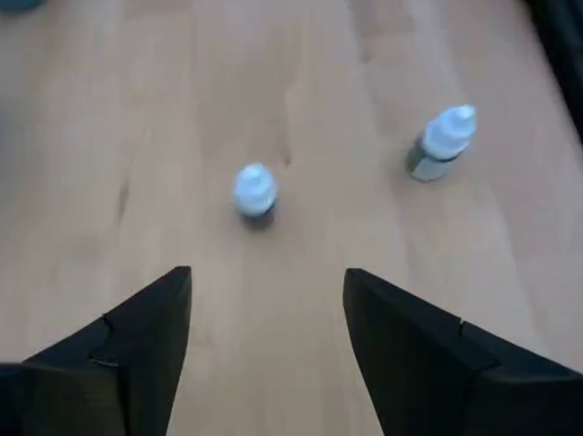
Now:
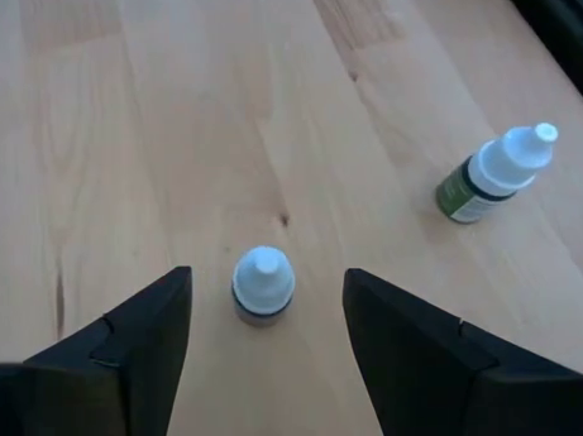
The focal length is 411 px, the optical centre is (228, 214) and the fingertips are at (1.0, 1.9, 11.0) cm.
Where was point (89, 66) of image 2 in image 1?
[165, 29]
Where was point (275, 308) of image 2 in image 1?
[263, 210]
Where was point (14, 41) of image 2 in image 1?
[116, 6]
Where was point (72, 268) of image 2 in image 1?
[133, 181]
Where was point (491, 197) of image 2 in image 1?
[437, 160]
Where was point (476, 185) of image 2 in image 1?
[425, 149]
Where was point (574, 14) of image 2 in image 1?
[574, 24]
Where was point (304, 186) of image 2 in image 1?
[306, 139]
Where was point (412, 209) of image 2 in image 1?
[384, 167]
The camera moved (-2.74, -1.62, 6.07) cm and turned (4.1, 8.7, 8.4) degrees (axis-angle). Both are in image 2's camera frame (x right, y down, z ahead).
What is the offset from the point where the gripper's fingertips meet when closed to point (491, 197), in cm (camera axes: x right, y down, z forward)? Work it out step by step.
Same point in image 1: (437, 160)
Lens distortion: small
Corrected for the turn = (437, 160) rotated by (-4.1, -8.7, -8.4) degrees = (355, 169)
Shift in x = 355 - 491 = -136 px
Pixels from centre = 355 - 228 = 127 px
Depth = (focal length * move right - pixels from centre * move ahead) / shift = (411 * (-2.74) - 127 * 6.07) / (-136) = (-1126.14 - 770.89) / (-136) = -1897.03 / (-136) = 13.9 cm
Right of the camera = (x - centre x) * depth / focal length = (491 - 228) * 13.9 / 411 = 8.9 cm
Down from the camera = (y - centre y) * depth / focal length = (197 - 214) * 13.9 / 411 = -0.6 cm
Offset = (right, down, depth) - fingertips = (8.9, -0.6, 13.9) - (1.0, 1.9, 11.0) = (7.9, -2.5, 2.9) cm
Would closing now pinch that exact spot? no
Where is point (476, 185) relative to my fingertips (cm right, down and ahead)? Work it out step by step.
Same point in image 1: (425, 149)
Lens distortion: small
Corrected for the turn = (425, 149) rotated by (-4.1, -8.7, -8.4) degrees = (343, 160)
Shift in x = 343 - 476 = -133 px
Pixels from centre = 343 - 228 = 115 px
Depth = (focal length * move right - pixels from centre * move ahead) / shift = (411 * (-2.74) - 115 * 6.07) / (-133) = (-1126.14 - 698.05) / (-133) = -1824.19 / (-133) = 13.7 cm
Right of the camera = (x - centre x) * depth / focal length = (476 - 228) * 13.7 / 411 = 8.3 cm
Down from the camera = (y - centre y) * depth / focal length = (185 - 214) * 13.7 / 411 = -1.0 cm
Offset = (right, down, depth) - fingertips = (8.3, -1.0, 13.7) - (1.0, 1.9, 11.0) = (7.3, -2.9, 2.7) cm
Would closing now pinch that exact spot? no
